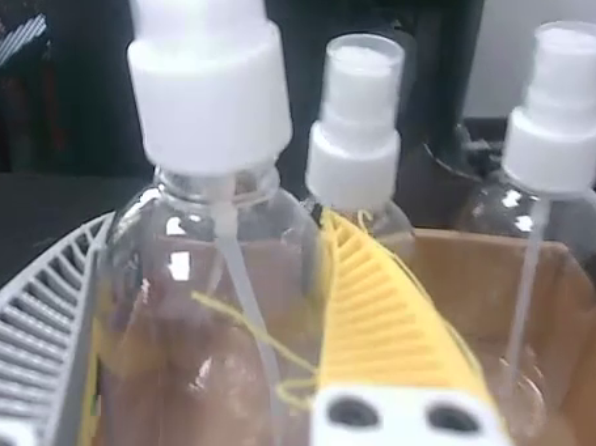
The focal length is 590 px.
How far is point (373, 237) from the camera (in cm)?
15.4
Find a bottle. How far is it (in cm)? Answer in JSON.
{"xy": [353, 144], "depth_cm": 14.2}
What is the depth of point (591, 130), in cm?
14.7
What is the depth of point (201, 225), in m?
0.10
